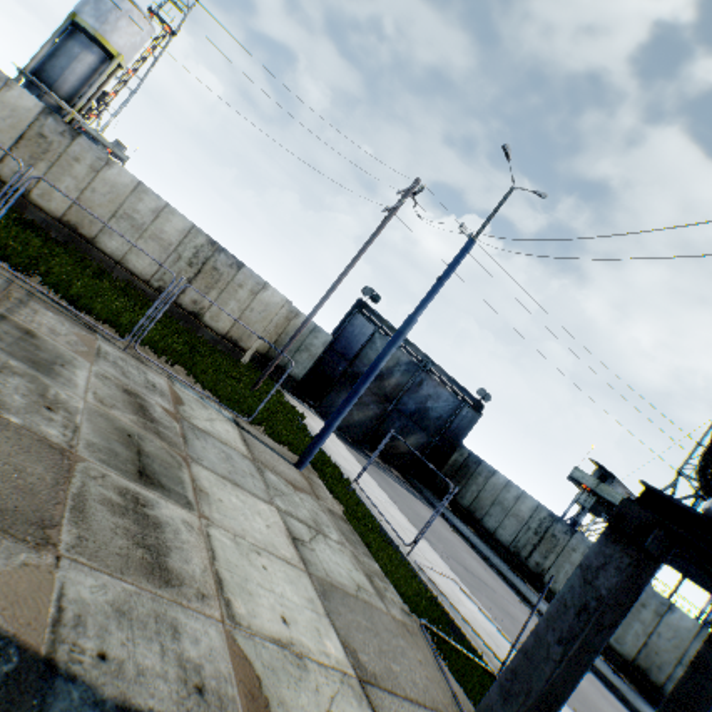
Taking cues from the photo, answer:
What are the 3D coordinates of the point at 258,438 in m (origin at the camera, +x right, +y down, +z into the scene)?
(-2.59, 2.14, 14.24)

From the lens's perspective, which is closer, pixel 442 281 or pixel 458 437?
pixel 442 281

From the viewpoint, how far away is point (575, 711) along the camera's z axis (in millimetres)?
13437

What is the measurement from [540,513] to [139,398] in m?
23.1

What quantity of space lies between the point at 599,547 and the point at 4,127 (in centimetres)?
2082

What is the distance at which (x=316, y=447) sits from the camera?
14322 millimetres

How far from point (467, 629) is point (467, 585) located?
17.6 feet

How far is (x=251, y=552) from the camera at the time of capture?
7.93 meters

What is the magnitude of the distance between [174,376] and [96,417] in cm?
505

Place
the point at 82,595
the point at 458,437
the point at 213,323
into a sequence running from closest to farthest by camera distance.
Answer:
1. the point at 82,595
2. the point at 213,323
3. the point at 458,437

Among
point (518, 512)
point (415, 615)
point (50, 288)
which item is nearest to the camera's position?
point (415, 615)

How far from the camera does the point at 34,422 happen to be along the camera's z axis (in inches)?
267

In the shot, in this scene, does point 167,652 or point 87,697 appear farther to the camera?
point 167,652

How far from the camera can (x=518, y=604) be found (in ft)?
68.9

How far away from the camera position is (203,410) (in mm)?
12877

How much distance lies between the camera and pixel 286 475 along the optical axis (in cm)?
1299

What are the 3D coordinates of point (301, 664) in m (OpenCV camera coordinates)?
(-0.62, 3.46, 6.30)

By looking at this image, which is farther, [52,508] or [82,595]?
[52,508]

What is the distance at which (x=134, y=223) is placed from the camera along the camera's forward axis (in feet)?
64.0

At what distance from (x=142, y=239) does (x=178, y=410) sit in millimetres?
10853

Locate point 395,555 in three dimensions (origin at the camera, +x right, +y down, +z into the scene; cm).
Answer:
(95, 488, 1357)

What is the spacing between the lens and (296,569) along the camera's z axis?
8.54 m

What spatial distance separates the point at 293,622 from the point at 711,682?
4451 mm
